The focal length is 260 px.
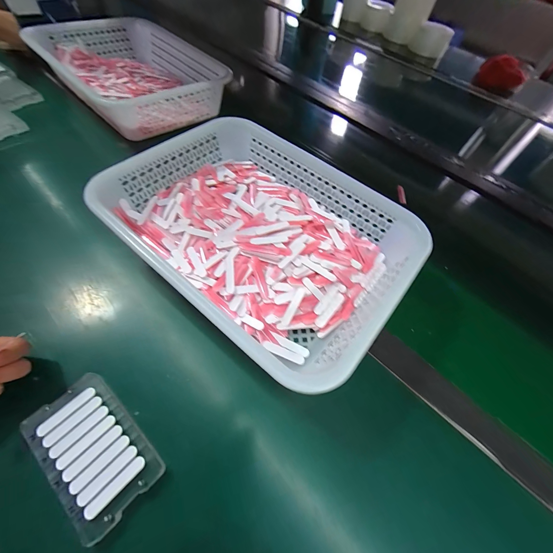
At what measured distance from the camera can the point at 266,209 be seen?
384 millimetres

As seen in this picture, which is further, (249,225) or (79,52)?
(79,52)

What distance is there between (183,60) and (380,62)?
83.5 centimetres

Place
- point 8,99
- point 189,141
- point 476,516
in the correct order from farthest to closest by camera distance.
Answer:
1. point 8,99
2. point 189,141
3. point 476,516

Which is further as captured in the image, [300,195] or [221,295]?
[300,195]

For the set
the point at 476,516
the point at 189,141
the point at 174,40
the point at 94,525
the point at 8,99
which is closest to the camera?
the point at 94,525

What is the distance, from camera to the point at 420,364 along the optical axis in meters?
0.32

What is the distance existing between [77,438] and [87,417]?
0.02 meters

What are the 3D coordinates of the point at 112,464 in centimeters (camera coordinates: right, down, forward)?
(-14.5, 16.6, 22.8)

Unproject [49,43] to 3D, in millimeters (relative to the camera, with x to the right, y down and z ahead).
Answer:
(-444, -455, 506)

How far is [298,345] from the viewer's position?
0.31 m

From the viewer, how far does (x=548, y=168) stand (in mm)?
877

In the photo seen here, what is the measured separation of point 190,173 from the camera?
1.297 feet

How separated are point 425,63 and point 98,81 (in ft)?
3.51

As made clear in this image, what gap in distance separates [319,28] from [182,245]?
43.68 inches

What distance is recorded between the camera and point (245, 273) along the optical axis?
0.32 m

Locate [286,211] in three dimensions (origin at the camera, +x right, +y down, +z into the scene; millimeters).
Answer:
(15, -98, 389)

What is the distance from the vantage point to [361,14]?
1.05 meters

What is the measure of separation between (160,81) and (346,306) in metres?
0.60

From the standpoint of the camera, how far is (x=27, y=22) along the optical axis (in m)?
0.52

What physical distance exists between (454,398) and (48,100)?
2.825ft

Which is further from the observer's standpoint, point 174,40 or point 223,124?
point 174,40

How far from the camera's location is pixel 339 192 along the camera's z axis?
0.37 metres
